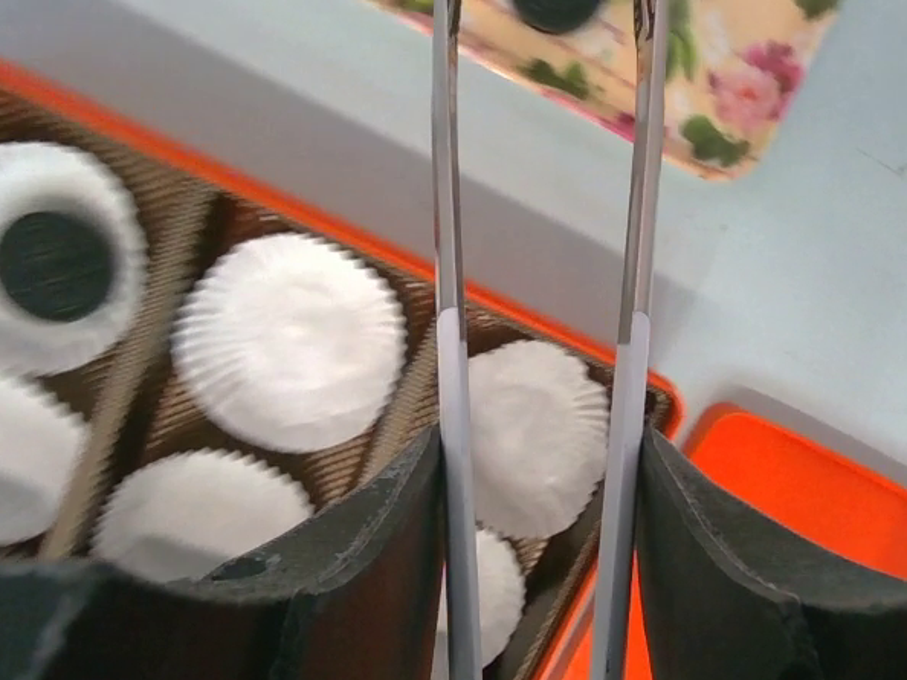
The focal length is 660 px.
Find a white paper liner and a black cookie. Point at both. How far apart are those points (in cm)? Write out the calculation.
White paper liner: at (289, 332), depth: about 29.6 cm
Black cookie: at (55, 266), depth: about 27.1 cm
Offset in the image plane: about 9.2 cm
Depth offset = 29.6 - 27.1 = 2.5 cm
Total distance = sqrt(offset in the image plane^2 + depth offset^2) = sqrt(9.2^2 + 2.5^2) = 9.5 cm
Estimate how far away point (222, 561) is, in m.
0.312
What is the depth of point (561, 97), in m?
0.285
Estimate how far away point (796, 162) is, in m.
0.321
